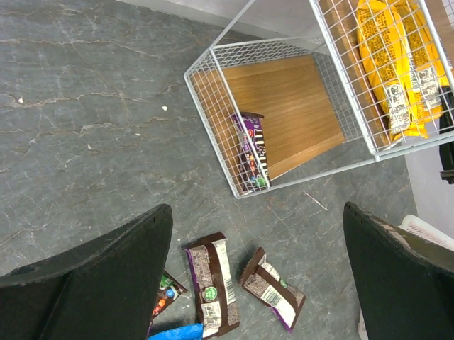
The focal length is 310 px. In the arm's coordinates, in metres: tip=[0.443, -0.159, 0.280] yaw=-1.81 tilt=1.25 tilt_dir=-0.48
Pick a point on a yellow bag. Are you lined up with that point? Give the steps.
Yellow bag: at (384, 49)
Where the gripper would land if lowered straight down: (123, 241)
Error right in the image ≈ 0.128 m
Error up in the image ≈ 0.149 m
Image right, in the arm's axes = (cos(yaw), sin(yaw)) = (cos(-1.81), sin(-1.81)) = (-0.237, -0.972)
Image up, in the arm's axes = (-sin(yaw), cos(yaw)) = (0.972, -0.237)
Move = error right × image right + error up × image up = 0.128 × (-0.237, -0.972) + 0.149 × (0.972, -0.237) = (0.114, -0.160) m
Goal = tip + move = (0.443, -0.159) + (0.114, -0.160) = (0.557, -0.319) m
Length of the move = √(0.114² + (-0.160)²) = 0.196 m
Lined up (within 0.02 m)? 0.196 ≥ 0.02, so no
